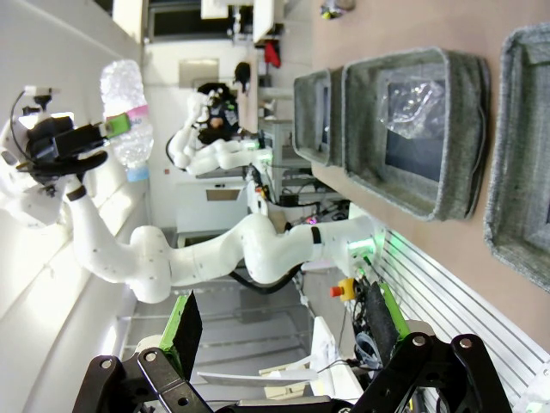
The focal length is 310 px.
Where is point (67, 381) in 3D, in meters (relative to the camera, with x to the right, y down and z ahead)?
(-1.729, 1.401, 1.970)

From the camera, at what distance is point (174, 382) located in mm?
81

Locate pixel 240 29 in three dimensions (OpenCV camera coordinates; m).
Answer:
(-0.524, -2.859, 4.316)

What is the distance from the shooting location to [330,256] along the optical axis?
92.9 centimetres

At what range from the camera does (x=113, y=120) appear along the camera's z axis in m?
0.369

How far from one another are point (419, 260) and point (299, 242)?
0.335 metres

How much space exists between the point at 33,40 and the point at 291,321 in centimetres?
436.5

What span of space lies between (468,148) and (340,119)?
34.9 centimetres

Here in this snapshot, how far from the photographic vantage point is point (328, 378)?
0.945m

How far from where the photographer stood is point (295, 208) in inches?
103.88

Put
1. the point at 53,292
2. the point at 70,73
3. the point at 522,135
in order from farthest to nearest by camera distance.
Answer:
1. the point at 70,73
2. the point at 53,292
3. the point at 522,135

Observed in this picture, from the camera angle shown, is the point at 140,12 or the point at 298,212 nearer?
the point at 298,212

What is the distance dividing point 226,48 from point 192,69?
2.368 ft

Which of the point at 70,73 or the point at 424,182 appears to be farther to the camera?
the point at 70,73

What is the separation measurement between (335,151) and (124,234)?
4.214 meters

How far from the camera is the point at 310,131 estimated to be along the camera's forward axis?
3.018 ft

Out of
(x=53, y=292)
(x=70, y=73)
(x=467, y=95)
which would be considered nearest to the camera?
(x=467, y=95)

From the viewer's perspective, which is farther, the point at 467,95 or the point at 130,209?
the point at 130,209

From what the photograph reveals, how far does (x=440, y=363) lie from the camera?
0.087 metres

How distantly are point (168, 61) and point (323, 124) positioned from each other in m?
5.271

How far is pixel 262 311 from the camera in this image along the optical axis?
4325 millimetres

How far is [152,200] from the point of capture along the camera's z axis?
5596 millimetres

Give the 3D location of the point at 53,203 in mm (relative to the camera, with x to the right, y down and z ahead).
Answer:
(-400, -19, 477)
